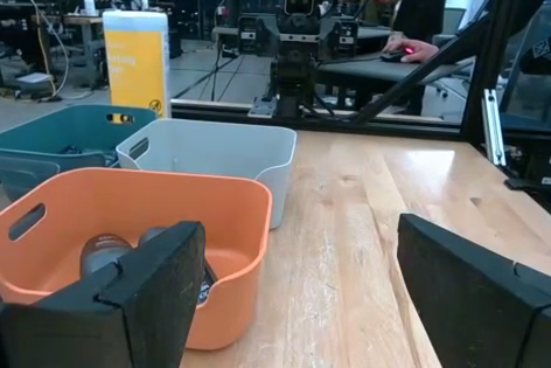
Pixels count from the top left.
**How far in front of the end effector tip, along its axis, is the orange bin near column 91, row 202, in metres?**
0.23 metres

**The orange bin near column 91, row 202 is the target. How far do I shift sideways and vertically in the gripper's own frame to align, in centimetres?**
17 centimetres to the left, then 10 centimetres down

